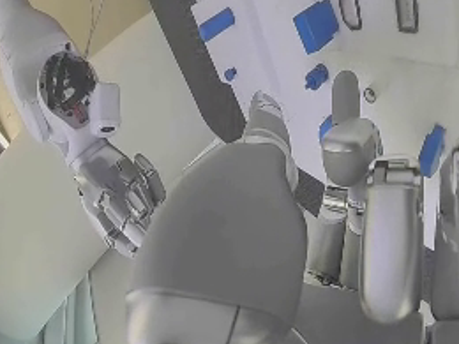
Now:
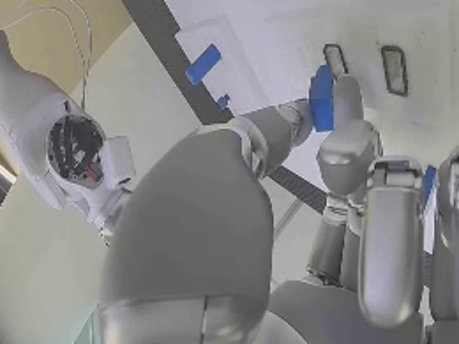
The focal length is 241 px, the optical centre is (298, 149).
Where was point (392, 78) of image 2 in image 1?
[403, 14]
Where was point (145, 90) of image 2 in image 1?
[150, 82]
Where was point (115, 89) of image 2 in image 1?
[121, 74]
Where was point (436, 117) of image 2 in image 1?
[444, 54]
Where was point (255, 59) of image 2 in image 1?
[268, 21]
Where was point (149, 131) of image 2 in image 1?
[149, 123]
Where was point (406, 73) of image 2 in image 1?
[417, 5]
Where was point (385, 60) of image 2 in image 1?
out of view
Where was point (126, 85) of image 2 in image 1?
[132, 73]
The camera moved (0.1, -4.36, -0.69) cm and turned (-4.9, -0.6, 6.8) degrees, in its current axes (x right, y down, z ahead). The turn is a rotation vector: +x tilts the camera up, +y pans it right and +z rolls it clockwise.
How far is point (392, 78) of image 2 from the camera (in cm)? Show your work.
In image 1: (403, 14)
Lens distortion: too large to triangulate
Estimated depth ≈ 11.2 cm
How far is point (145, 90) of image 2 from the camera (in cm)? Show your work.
In image 1: (150, 82)
Lens distortion: too large to triangulate
Estimated depth ≈ 129.7 cm
